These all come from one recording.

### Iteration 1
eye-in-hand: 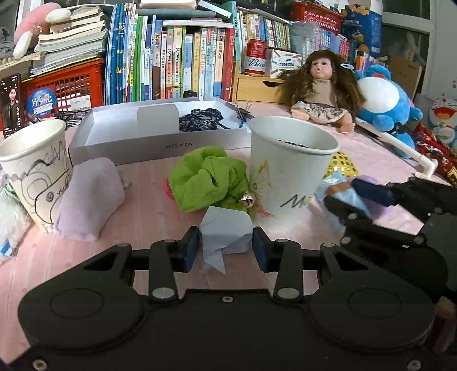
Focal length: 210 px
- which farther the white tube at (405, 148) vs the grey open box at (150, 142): white tube
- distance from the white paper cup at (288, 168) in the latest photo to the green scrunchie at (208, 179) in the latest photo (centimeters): 6.3
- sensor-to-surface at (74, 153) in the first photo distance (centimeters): 21.7

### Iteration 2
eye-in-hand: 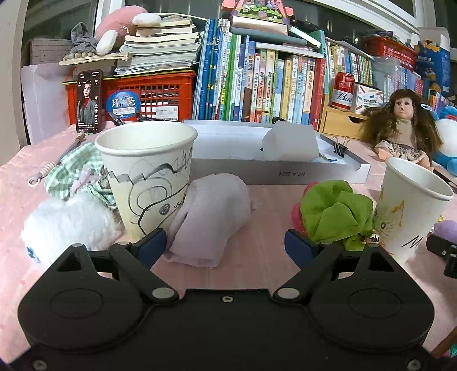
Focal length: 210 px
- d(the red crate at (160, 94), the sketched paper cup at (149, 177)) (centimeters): 43.9
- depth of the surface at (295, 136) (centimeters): 25.6
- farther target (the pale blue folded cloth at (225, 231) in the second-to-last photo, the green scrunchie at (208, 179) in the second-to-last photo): green scrunchie
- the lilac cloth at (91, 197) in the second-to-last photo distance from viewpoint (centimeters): 14.8
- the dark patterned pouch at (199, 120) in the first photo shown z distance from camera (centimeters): 32.8
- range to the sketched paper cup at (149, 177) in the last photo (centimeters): 13.0
